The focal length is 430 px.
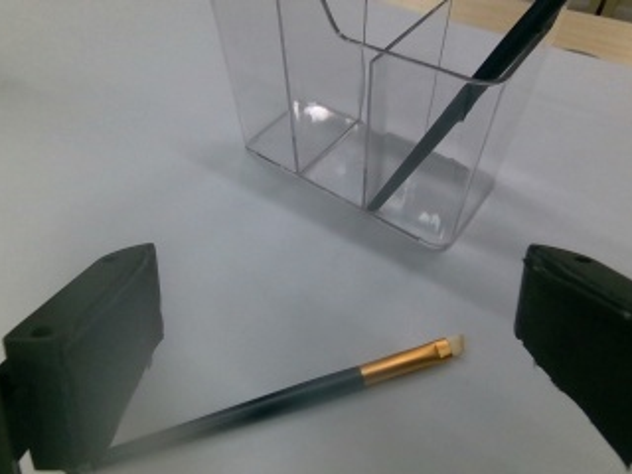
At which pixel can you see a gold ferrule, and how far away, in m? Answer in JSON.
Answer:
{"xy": [403, 362], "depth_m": 0.158}

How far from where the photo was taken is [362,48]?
0.14m

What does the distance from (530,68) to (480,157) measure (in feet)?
0.11

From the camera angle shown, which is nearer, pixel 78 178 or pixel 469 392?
pixel 469 392

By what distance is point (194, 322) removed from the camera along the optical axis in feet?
0.58

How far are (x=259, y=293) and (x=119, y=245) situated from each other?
0.252 feet

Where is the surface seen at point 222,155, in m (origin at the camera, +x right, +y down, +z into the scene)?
(-0.053, -0.047, 0.242)

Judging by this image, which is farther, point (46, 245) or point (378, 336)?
point (46, 245)

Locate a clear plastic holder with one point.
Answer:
(364, 117)

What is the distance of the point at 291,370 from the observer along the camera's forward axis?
0.16 metres

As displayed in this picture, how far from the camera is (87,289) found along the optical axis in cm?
6.3

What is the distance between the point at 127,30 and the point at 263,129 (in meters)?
0.21

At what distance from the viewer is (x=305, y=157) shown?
211 millimetres

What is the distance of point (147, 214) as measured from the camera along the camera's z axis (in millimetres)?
217

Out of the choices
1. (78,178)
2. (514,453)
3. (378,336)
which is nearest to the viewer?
(514,453)

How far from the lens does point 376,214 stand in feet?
0.67

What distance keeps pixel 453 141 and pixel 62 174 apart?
212mm

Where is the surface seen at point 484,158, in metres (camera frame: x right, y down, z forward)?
(0.061, -0.028, 0.159)

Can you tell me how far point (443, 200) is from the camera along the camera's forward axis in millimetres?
173
